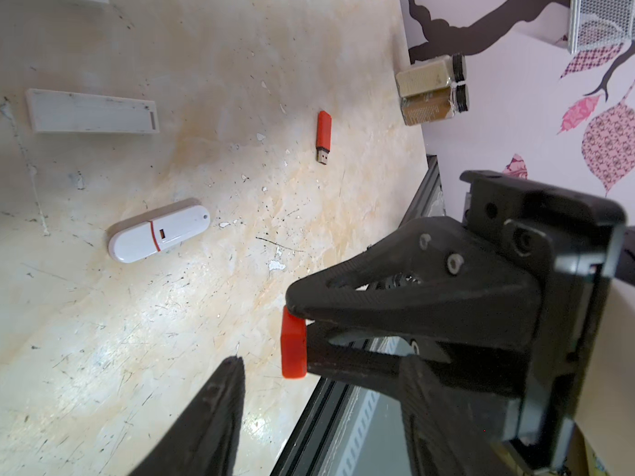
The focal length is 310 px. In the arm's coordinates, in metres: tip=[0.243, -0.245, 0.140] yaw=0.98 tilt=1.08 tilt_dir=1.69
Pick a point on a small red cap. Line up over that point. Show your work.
Small red cap: pixel (293, 351)
Going straight down, the gripper lands at: (129, 320)
Error right in the image ~ 0.000 m
Error up in the image ~ 0.005 m (measured parallel to the ground, though from here the point appears below the landing spot)
Image right, in the arm's axes = (cos(yaw), sin(yaw)) = (cos(0.98), sin(0.98)) = (0.557, 0.830)
Image up, in the arm's axes = (-sin(yaw), cos(yaw)) = (-0.830, 0.557)
Move = error right * image right + error up * image up = 0.000 * (0.557, 0.830) + 0.005 * (-0.830, 0.557) = (-0.004, 0.003) m
Goal = tip + move = (0.243, -0.245) + (-0.004, 0.003) = (0.239, -0.242) m
Distance to move = sqrt((-0.004)**2 + 0.003**2) = 0.005 m
Lined up before moving (within 0.02 m)? 0.005 < 0.02, so yes
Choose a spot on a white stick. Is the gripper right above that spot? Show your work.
White stick: pixel (159, 233)
Going straight down, the gripper lands at: (129, 320)
Error right in the image ~ 0.009 m
Error up in the image ~ 0.044 m
Image right, in the arm's axes = (cos(yaw), sin(yaw)) = (cos(0.98), sin(0.98)) = (0.557, 0.830)
Image up, in the arm's axes = (-sin(yaw), cos(yaw)) = (-0.830, 0.557)
Move = error right * image right + error up * image up = 0.009 * (0.557, 0.830) + 0.044 * (-0.830, 0.557) = (-0.032, 0.032) m
Goal = tip + move = (0.243, -0.245) + (-0.032, 0.032) = (0.211, -0.213) m
Distance to move = sqrt((-0.032)**2 + 0.032**2) = 0.045 m
Lined up (within 0.02 m)? 0.045 >= 0.02, so no
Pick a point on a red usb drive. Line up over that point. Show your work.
Red usb drive: pixel (324, 134)
Going straight down, the gripper lands at: (129, 320)
Error right in the image ~ 0.179 m
Error up in the image ~ 0.150 m
Image right, in the arm's axes = (cos(yaw), sin(yaw)) = (cos(0.98), sin(0.98)) = (0.557, 0.830)
Image up, in the arm's axes = (-sin(yaw), cos(yaw)) = (-0.830, 0.557)
Move = error right * image right + error up * image up = 0.179 * (0.557, 0.830) + 0.150 * (-0.830, 0.557) = (-0.025, 0.232) m
Goal = tip + move = (0.243, -0.245) + (-0.025, 0.232) = (0.218, -0.013) m
Distance to move = sqrt((-0.025)**2 + 0.232**2) = 0.233 m
Lined up before moving (within 0.02 m)? 0.233 >= 0.02, so no
